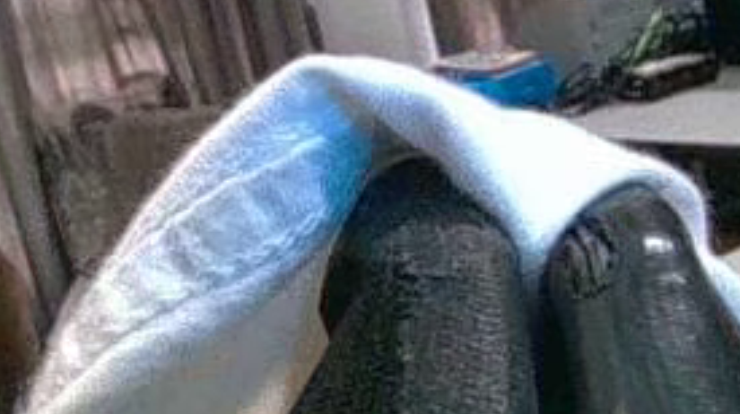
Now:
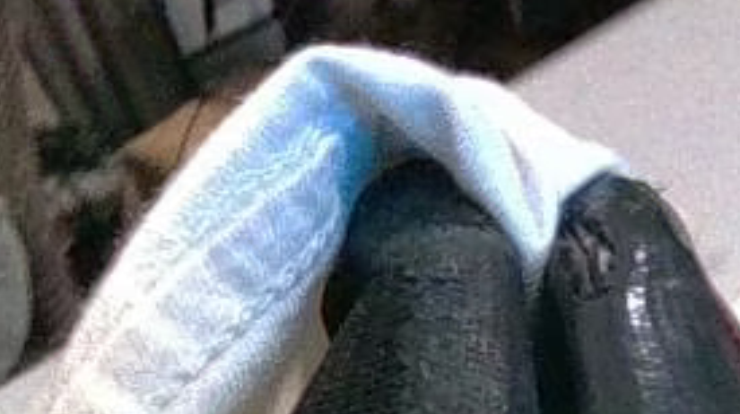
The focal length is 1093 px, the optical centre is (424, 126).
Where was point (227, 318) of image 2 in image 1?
moved
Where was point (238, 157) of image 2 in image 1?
moved
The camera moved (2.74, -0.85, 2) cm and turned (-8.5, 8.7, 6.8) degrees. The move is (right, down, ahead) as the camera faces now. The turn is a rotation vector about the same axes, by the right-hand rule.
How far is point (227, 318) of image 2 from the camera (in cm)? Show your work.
Same point in image 1: it moved, so can't triangulate
Depth by eye: about 8.8 cm
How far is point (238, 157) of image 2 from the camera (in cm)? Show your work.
Same point in image 1: it moved, so can't triangulate
Depth by eye: about 9.0 cm
